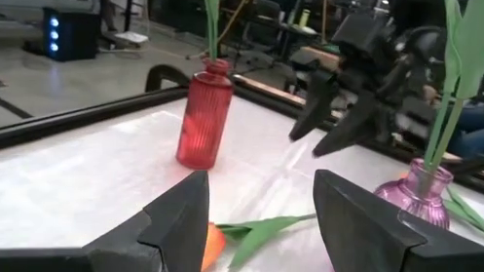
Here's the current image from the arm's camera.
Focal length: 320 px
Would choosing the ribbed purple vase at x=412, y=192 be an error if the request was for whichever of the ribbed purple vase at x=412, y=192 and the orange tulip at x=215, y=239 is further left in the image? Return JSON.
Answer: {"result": "yes"}
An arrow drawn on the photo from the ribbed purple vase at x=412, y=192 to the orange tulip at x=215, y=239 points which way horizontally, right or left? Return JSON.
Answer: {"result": "left"}
